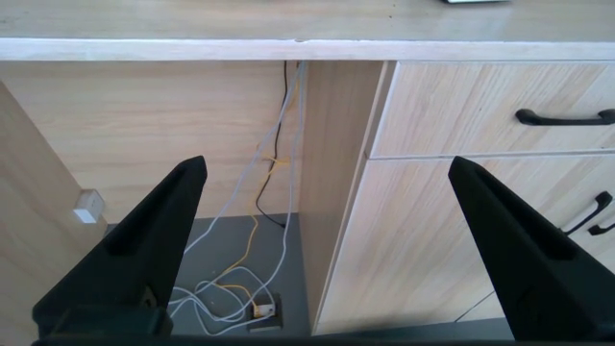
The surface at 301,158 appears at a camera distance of 1023mm.
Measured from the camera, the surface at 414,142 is 365mm away.
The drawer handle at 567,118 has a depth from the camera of 363mm.
